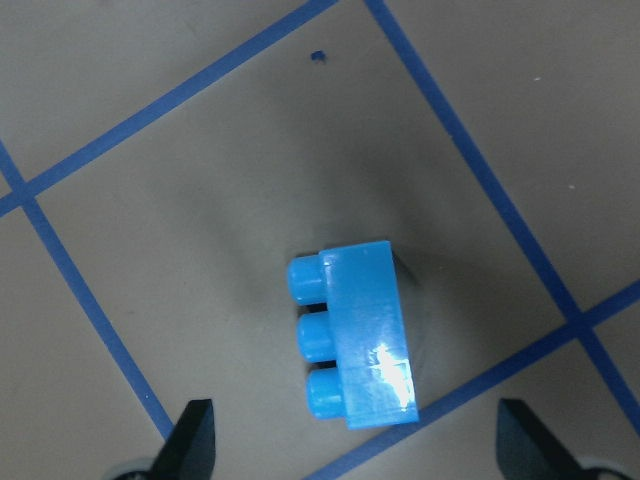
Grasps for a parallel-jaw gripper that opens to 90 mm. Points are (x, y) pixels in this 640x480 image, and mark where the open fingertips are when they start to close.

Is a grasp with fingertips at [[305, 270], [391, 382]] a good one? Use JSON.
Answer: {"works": false, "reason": "too_narrow"}

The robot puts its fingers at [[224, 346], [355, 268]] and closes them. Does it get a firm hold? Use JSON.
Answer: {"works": false, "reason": "finger_hits_object"}

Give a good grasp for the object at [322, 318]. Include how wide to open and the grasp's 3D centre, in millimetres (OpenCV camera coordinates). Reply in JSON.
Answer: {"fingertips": [[279, 336], [418, 316]], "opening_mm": 78, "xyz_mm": [14, 47, 257]}

